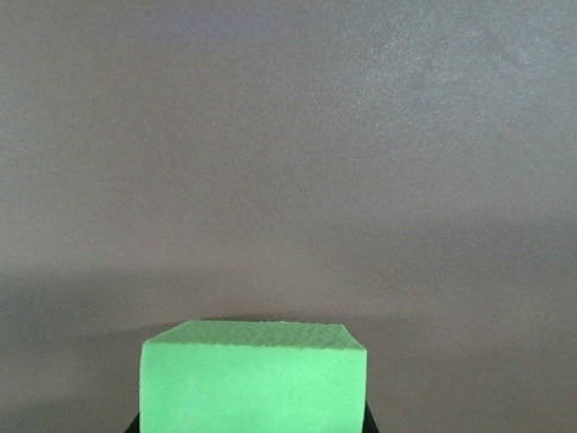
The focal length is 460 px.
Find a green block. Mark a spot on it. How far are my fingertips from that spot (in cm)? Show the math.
Where the fingertips would meet: at (258, 405), depth: about 16.4 cm
Green block: at (253, 405), depth: about 11.3 cm
Forward = object depth - fingertip depth = 11.3 - 16.4 = -5.1 cm
Right of the fingertips: about 0.2 cm
Down from the fingertips: about -1.8 cm
Straight-line distance = sqrt(forward^2 + right^2 + down^2) = sqrt((-5.1)^2 + 0.2^2 + (-1.8)^2) = 5.4 cm
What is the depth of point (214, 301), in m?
0.184
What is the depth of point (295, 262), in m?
0.183
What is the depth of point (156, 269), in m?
0.182
